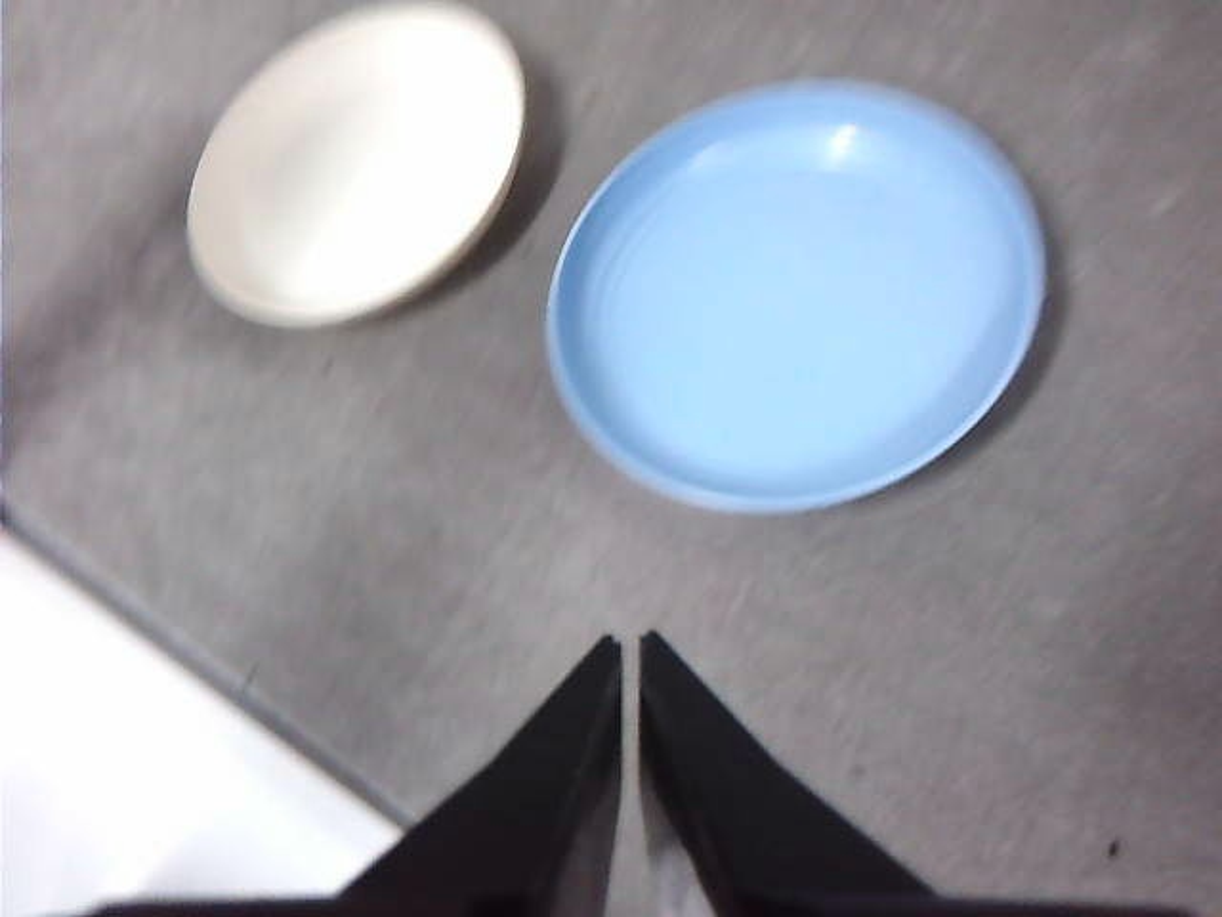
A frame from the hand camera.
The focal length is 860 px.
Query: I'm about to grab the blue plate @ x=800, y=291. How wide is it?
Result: Roughly 203 millimeters
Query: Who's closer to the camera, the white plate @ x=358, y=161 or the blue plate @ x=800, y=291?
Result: The blue plate
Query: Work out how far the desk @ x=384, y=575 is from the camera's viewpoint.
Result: Roughly 392 millimeters
